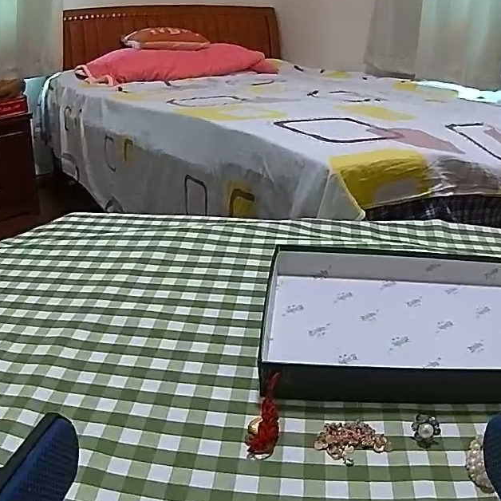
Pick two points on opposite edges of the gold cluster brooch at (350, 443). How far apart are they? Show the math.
Real size ~ 5.1 cm
Endpoints: (314, 443), (387, 443)
Apparent size = 387 - 314 = 73 px
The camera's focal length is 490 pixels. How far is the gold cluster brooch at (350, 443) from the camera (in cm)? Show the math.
Depth = focal length * real size / apparent size = 490 * 5.1 / 73 = 34.2 cm
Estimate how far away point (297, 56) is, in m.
2.813
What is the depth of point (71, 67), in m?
2.179
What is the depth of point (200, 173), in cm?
102.1
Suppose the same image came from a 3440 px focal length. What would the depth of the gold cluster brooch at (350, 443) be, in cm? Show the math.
Depth = focal length * real size / apparent size = 3440 * 5.1 / 73 = 240.3 cm
